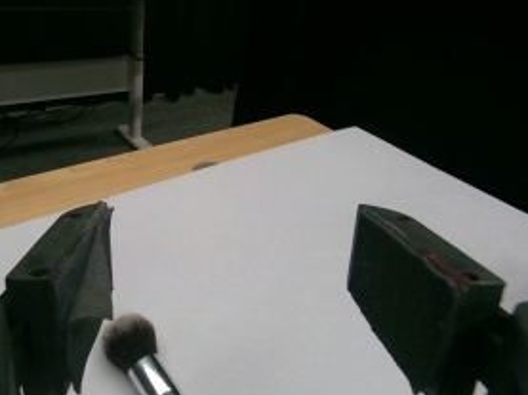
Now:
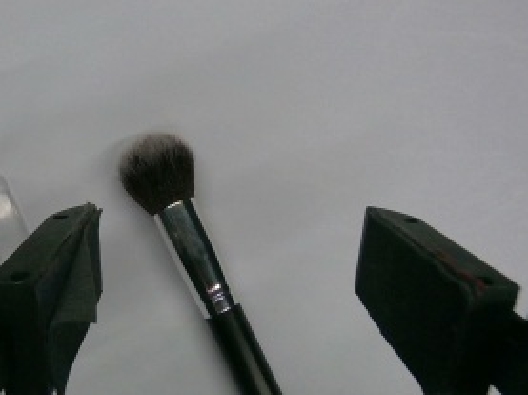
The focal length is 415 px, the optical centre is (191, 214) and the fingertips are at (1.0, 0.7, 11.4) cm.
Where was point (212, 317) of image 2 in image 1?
out of view
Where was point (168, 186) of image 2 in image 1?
[138, 345]
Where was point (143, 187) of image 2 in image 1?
[121, 349]
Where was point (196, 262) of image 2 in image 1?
out of view
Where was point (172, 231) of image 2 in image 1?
[142, 378]
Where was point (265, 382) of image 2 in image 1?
out of view
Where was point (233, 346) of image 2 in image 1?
out of view
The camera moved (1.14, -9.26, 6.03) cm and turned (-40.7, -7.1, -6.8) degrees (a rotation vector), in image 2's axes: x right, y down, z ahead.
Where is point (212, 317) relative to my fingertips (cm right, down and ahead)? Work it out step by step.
Match in image 1: out of view, so can't triangulate
Depth ~ 17.7 cm
Right of the camera = (x - centre x) * depth / focal length = (212 - 191) * 17.7 / 415 = 0.9 cm
Down from the camera = (y - centre y) * depth / focal length = (317 - 214) * 17.7 / 415 = 4.4 cm
From the fingertips = (right, down, depth) - fingertips = (0.9, 4.4, 17.7) - (1.0, 0.7, 11.4) = (-0.1, 3.7, 6.3) cm
Between the fingers? no
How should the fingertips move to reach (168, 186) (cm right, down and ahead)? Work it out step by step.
Match in image 1: (138, 345)
Lens distortion: small
Without the rotation = (138, 345) rotated by (40.7, 7.1, 6.8) degrees = (194, 32)
Parallax in y = 32 - 186 = -154 px
Pixels from centre = 32 - 214 = -182 px
Depth = (focal length * move down - pixels from centre * move ahead) / parallax = (415 * (-9.26) - (-182) * 6.03) / (-154) = (-3842.9 - (-1097.46)) / (-154) = -2745.44 / (-154) = 17.8 cm
Right of the camera = (x - centre x) * depth / focal length = (168 - 191) * 17.8 / 415 = -1.0 cm
Down from the camera = (y - centre y) * depth / focal length = (186 - 214) * 17.8 / 415 = -1.2 cm
From the fingertips = (right, down, depth) - fingertips = (-1.0, -1.2, 17.8) - (1.0, 0.7, 11.4) = (-2.0, -1.9, 6.4) cm
Between the fingers? no
